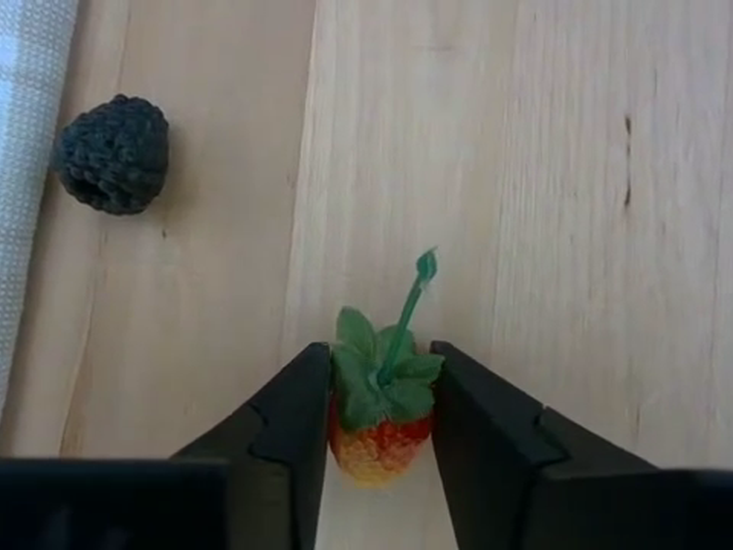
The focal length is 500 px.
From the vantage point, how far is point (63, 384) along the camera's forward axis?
9.7cm

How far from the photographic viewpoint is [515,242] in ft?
0.322

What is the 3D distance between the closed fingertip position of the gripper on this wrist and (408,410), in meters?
0.020

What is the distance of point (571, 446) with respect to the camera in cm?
6.4

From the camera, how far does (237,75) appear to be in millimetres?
100

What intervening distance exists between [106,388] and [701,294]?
0.391ft

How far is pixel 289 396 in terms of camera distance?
0.251 ft

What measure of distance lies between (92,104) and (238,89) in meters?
0.031

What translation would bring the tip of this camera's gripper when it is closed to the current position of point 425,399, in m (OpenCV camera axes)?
(0.008, 0.003, -0.017)

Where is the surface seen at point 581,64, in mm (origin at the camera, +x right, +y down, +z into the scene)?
(43, -42, 102)

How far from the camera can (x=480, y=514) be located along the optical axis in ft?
0.245

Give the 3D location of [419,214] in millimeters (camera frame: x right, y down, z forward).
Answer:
(10, -12, 99)

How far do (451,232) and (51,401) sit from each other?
3.48 inches

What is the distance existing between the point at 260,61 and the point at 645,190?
81 mm

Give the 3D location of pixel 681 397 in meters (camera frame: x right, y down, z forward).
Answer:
(0.059, 0.023, 0.095)

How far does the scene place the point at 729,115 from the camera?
10.1 cm

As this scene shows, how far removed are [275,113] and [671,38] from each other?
0.263 ft

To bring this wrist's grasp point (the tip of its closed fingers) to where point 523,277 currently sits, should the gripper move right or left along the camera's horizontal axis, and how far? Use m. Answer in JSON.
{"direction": "right", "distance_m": 0.027}

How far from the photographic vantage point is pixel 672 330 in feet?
0.324

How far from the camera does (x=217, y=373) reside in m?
0.096

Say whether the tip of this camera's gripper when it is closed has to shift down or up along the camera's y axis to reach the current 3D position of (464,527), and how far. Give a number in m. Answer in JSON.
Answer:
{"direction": "down", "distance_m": 0.021}
